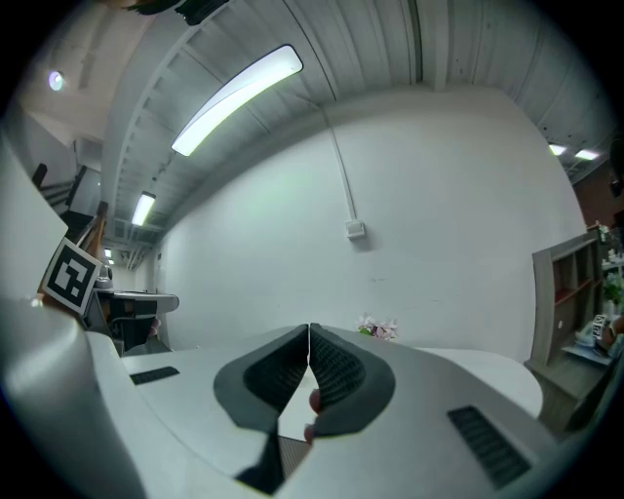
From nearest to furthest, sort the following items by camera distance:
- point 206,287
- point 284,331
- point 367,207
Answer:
point 284,331 < point 367,207 < point 206,287

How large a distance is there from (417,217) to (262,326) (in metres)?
1.093

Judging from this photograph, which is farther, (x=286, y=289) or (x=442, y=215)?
(x=286, y=289)

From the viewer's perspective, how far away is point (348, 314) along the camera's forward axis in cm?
68.2

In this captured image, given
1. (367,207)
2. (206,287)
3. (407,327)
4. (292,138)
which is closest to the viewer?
(407,327)

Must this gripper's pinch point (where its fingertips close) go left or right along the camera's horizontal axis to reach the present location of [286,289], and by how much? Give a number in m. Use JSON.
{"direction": "left", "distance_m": 0.148}

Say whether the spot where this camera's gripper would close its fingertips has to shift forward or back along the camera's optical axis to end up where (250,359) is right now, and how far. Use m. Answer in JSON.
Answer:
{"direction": "back", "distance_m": 0.045}

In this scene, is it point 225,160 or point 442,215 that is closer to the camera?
point 442,215

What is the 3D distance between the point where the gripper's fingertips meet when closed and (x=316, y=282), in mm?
685

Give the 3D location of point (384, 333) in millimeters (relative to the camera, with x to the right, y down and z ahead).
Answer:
(227, 261, 401)

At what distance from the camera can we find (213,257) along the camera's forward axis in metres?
1.236

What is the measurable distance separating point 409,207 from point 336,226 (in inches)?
15.45

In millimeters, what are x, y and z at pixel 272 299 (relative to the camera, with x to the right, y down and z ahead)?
(-249, 305, 879)

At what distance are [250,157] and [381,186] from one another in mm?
1301

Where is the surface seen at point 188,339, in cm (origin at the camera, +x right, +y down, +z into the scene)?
(-149.7, 107.6, 130.6)

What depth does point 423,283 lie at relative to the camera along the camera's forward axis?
56.7cm

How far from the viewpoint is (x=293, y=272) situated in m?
0.847

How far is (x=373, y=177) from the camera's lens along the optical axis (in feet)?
2.431

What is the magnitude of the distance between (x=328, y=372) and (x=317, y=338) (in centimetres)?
2.4

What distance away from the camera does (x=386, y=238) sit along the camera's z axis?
0.670 metres

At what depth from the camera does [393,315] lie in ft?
1.960

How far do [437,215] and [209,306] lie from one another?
5.958 feet

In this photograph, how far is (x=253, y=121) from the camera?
108.2 cm

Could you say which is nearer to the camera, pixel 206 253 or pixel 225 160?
pixel 206 253

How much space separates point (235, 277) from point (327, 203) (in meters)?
0.864

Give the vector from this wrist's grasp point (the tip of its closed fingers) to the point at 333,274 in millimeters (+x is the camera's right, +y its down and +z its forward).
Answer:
(118, 68, 643)

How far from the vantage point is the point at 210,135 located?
1.102m
